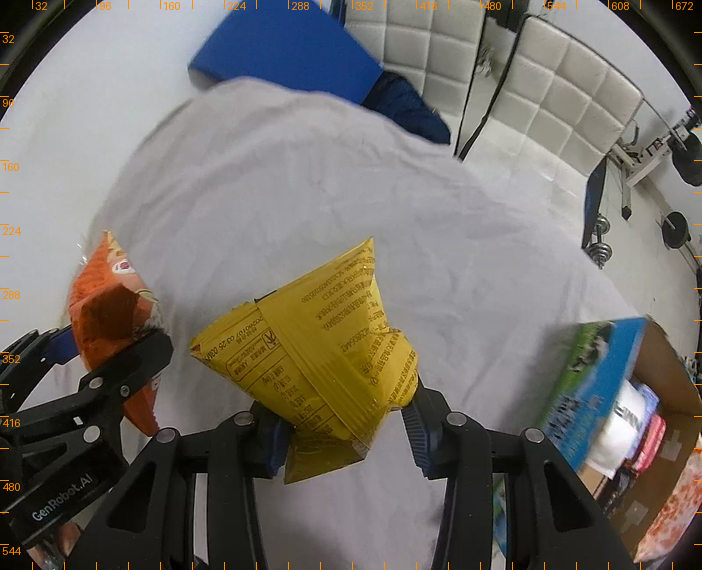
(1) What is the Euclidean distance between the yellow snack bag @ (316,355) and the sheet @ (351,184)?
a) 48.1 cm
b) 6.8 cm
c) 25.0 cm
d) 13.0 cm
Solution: c) 25.0 cm
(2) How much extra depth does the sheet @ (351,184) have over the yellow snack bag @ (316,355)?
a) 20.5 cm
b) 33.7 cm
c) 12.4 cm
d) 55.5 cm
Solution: a) 20.5 cm
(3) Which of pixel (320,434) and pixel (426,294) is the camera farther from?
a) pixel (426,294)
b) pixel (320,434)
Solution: a) pixel (426,294)
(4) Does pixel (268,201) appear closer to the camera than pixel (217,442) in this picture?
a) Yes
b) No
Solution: b) No
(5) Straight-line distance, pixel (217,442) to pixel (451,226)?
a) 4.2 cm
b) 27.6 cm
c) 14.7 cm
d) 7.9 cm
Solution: b) 27.6 cm
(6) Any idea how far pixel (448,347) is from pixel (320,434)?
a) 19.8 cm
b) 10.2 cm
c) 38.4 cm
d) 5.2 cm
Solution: a) 19.8 cm
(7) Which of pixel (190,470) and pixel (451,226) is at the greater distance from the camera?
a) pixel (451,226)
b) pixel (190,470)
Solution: a) pixel (451,226)
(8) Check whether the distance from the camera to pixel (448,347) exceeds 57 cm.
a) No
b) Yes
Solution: a) No
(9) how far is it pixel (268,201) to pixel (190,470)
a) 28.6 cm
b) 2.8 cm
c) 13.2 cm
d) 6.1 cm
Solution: a) 28.6 cm
